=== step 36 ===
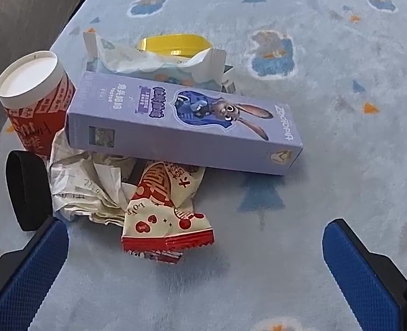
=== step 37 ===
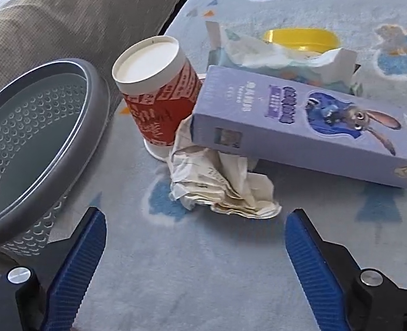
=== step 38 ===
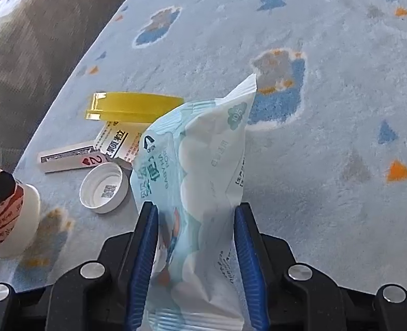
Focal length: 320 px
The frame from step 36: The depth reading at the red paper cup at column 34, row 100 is 0.191 m.
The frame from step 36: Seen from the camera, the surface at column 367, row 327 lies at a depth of 0.075 m.
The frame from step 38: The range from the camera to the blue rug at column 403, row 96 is 0.184 m.
